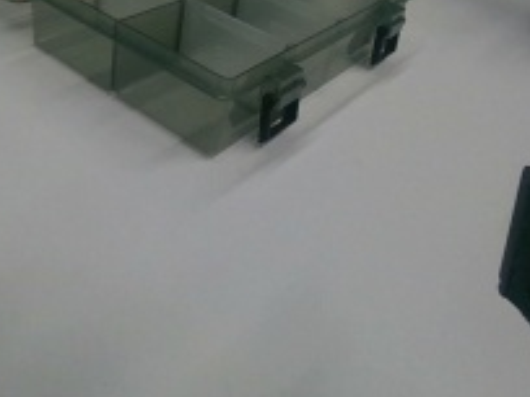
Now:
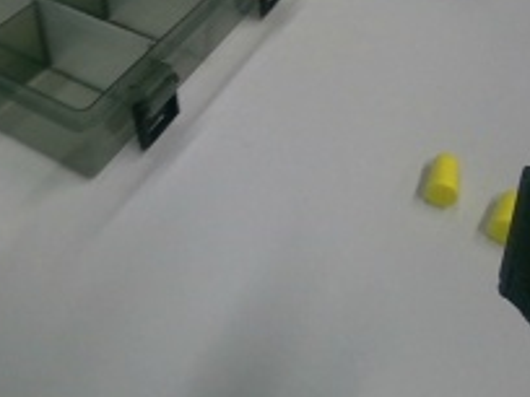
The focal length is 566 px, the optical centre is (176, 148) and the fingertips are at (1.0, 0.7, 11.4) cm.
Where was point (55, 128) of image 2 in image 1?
[197, 95]
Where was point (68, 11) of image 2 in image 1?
[212, 10]
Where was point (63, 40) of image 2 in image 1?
[198, 39]
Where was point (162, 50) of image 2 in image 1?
[296, 54]
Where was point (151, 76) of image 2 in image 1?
[283, 74]
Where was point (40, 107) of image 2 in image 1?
[187, 73]
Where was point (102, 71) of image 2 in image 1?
[232, 66]
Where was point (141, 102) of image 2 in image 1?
[273, 93]
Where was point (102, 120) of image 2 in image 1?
[236, 101]
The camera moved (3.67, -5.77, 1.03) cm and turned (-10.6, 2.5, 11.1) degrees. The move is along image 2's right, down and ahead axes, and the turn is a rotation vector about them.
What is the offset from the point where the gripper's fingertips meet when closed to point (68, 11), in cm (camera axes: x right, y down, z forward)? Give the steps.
In image 1: (212, 10)
Lens distortion: small
Without the rotation = (212, 10) rotated by (10.6, -2.5, -11.1) degrees = (149, -109)
Shift in y = -109 - 11 = -120 px
Pixels from centre = -109 - 148 = -257 px
Depth = (focal length * move down - pixels from centre * move ahead) / shift = (566 * (-5.77) - (-257) * 1.03) / (-120) = (-3265.82 - (-264.71)) / (-120) = -3001.11 / (-120) = 25.0 cm
Right of the camera = (x - centre x) * depth / focal length = (68 - 176) * 25.0 / 566 = -4.8 cm
Down from the camera = (y - centre y) * depth / focal length = (11 - 148) * 25.0 / 566 = -6.1 cm
From the fingertips = (right, down, depth) - fingertips = (-4.8, -6.1, 25.0) - (1.0, 0.7, 11.4) = (-5.8, -6.8, 13.6) cm
If I closed now, would that point be between the fingertips? no
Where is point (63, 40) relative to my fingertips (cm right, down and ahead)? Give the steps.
In image 1: (198, 39)
Lens distortion: small
Without the rotation = (198, 39) rotated by (10.6, -2.5, -11.1) degrees = (141, -74)
Shift in y = -74 - 40 = -114 px
Pixels from centre = -74 - 148 = -222 px
Depth = (focal length * move down - pixels from centre * move ahead) / shift = (566 * (-5.77) - (-222) * 1.03) / (-114) = (-3265.82 - (-228.66)) / (-114) = -3037.16 / (-114) = 26.6 cm
Right of the camera = (x - centre x) * depth / focal length = (63 - 176) * 26.6 / 566 = -5.3 cm
Down from the camera = (y - centre y) * depth / focal length = (40 - 148) * 26.6 / 566 = -5.1 cm
From the fingertips = (right, down, depth) - fingertips = (-5.3, -5.1, 26.6) - (1.0, 0.7, 11.4) = (-6.3, -5.8, 15.2) cm
If I closed now, would that point be between the fingertips? no
